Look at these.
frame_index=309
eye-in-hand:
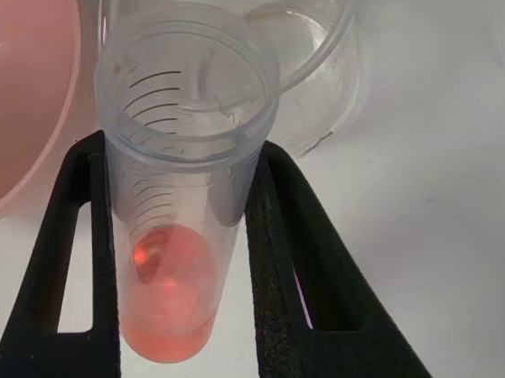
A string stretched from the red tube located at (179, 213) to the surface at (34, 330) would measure 41 mm.
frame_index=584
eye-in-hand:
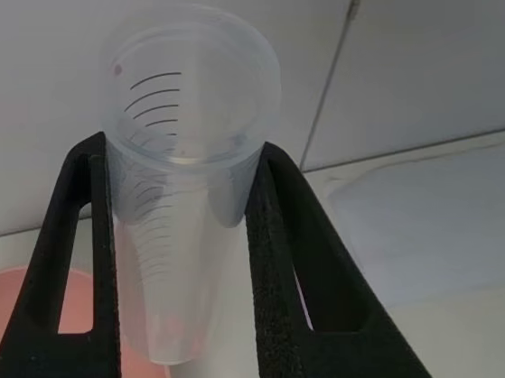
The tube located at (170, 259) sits 125 mm from the camera.
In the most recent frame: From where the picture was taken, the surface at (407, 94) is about 425 mm away.
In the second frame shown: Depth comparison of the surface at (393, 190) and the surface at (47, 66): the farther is the surface at (393, 190).
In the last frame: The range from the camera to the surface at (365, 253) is 432 mm.
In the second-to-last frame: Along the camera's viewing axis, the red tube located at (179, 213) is 111 mm out.
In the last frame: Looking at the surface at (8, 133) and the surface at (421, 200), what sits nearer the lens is the surface at (8, 133).
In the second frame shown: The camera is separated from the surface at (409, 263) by 434 mm.
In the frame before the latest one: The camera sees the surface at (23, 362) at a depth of 71 mm.
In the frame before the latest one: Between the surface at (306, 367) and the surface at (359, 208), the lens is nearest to the surface at (306, 367).
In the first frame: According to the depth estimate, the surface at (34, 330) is 76 mm from the camera.
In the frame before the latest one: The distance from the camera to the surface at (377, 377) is 76 mm.
